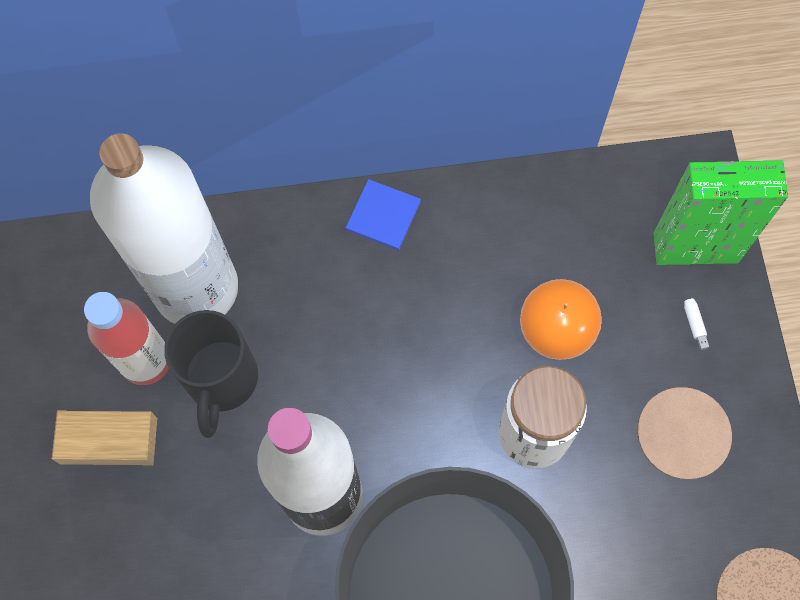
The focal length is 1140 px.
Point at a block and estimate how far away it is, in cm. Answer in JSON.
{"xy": [104, 438], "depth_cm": 108.2}
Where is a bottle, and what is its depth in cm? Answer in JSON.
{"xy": [126, 338], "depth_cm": 101.3}
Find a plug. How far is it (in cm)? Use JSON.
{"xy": [696, 323], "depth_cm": 112.8}
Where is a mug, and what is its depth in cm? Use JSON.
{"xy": [208, 360], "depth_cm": 113.3}
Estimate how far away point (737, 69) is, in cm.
230.3
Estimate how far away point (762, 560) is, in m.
1.062
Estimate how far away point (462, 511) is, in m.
1.081
